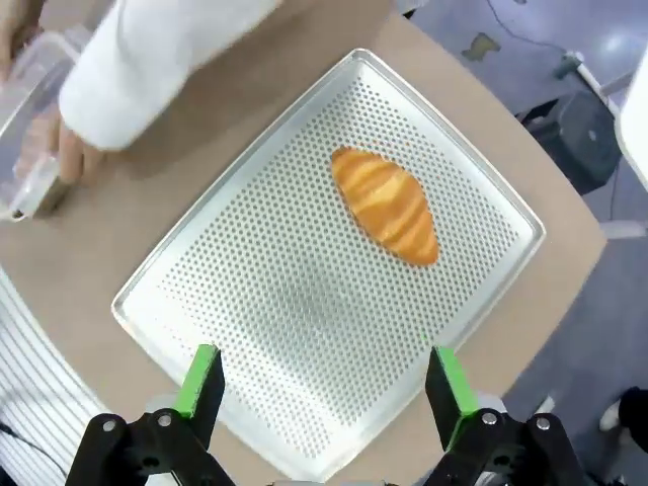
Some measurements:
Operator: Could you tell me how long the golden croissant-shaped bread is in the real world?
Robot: approx. 13.5 cm
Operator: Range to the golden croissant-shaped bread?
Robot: approx. 33.1 cm
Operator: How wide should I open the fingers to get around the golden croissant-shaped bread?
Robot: approx. 6.8 cm
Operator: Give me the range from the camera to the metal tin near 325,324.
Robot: approx. 37.5 cm
